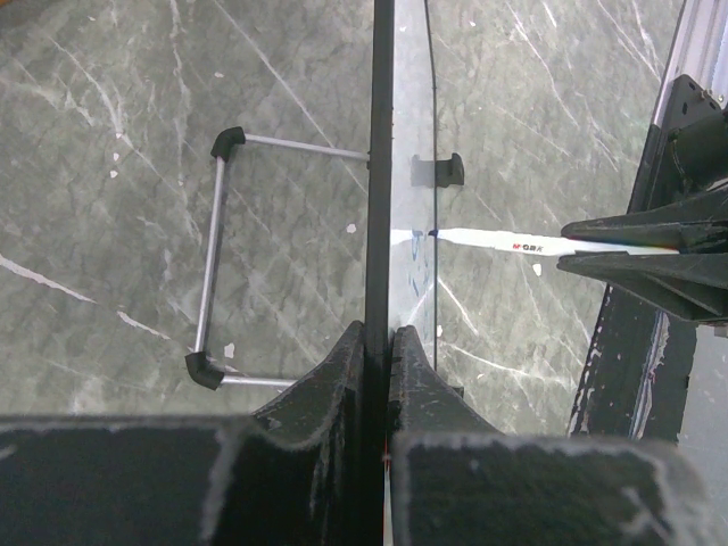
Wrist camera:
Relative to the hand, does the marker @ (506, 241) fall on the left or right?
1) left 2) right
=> 2
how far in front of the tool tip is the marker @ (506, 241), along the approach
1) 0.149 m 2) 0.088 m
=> 2
